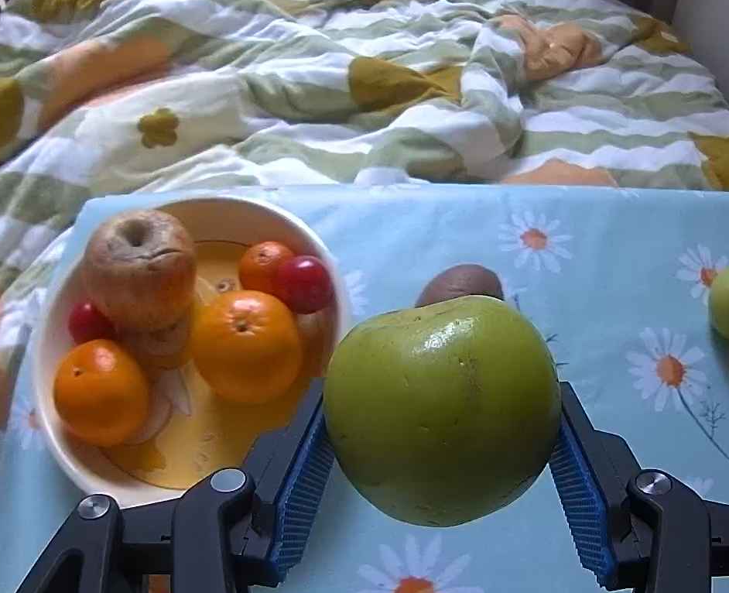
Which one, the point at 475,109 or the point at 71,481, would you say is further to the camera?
the point at 475,109

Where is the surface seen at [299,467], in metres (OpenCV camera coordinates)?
(-0.013, 0.032, 0.085)

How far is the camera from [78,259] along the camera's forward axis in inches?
10.67

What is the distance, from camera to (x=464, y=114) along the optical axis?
1.796 ft

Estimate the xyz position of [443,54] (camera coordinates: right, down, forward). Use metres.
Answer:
(0.125, -0.419, 0.747)

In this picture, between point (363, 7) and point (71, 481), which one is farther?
point (363, 7)

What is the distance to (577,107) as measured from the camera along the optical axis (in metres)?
0.69

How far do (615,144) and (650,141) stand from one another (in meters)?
0.06

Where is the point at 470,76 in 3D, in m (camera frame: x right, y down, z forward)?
(0.146, -0.321, 0.632)

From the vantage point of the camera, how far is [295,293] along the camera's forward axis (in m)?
0.25

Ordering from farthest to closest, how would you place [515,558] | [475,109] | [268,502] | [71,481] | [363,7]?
[363,7] → [475,109] → [71,481] → [515,558] → [268,502]

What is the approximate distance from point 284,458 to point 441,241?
247 mm

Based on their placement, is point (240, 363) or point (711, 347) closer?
point (240, 363)

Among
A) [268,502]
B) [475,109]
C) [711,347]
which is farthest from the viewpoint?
[475,109]

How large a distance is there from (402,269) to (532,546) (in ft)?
0.60

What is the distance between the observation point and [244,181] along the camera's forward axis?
536 mm

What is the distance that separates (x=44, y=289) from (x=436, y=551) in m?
0.52

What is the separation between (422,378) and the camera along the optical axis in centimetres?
8.4

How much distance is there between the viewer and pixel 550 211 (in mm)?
326

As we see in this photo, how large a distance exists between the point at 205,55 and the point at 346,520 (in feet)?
2.60

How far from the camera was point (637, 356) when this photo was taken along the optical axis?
26.1 cm

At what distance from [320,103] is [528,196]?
1.398ft

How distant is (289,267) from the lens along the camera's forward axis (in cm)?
25.0
